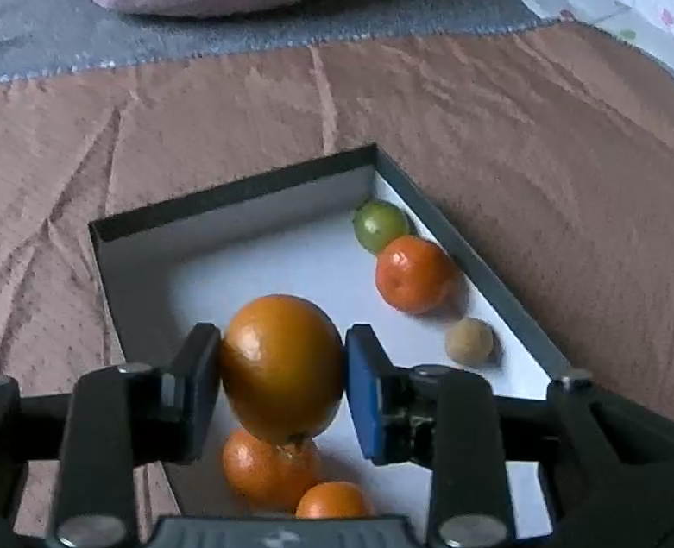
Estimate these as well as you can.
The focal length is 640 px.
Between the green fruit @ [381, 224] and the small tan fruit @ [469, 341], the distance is 0.088 meters.
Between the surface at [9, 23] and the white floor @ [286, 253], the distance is 0.441 meters.
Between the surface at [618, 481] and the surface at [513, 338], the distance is 0.255 meters.
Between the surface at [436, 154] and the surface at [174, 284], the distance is 0.206 meters.
